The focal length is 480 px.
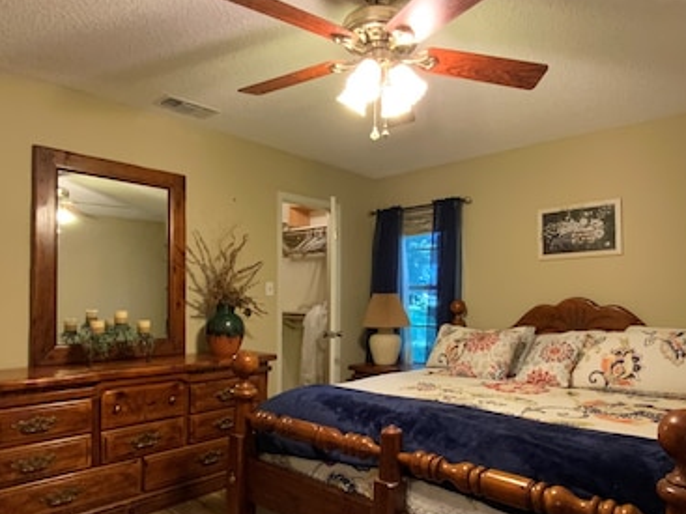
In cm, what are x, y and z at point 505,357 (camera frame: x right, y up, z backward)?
(106, -67, -300)

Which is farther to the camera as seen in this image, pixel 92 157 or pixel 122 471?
pixel 92 157

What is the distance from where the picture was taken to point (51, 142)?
2.97 metres

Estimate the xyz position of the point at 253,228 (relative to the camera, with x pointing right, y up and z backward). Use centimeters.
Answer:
(-66, 19, -384)

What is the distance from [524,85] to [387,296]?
2433 mm

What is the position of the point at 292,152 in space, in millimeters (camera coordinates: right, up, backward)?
(-384, 827, -4111)

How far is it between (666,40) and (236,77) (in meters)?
2.13

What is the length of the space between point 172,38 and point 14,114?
3.58 ft

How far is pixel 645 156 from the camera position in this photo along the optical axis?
3.10 metres

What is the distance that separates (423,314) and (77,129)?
2.85 metres

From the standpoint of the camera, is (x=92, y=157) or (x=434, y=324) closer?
(x=92, y=157)

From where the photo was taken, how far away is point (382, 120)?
83.5 inches

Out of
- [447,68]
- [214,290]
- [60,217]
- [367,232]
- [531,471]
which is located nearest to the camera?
[531,471]

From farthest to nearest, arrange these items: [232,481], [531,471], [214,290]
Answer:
1. [214,290]
2. [232,481]
3. [531,471]

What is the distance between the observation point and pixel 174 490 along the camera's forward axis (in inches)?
108

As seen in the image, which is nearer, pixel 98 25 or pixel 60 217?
pixel 98 25

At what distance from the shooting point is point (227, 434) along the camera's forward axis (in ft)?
9.94

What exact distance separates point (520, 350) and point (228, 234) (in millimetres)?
2246

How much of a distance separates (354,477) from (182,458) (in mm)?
1361

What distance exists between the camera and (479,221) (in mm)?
3942

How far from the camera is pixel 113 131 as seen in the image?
10.5 feet

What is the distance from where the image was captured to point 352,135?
12.0 ft

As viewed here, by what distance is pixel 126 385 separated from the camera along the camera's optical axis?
2.65 meters
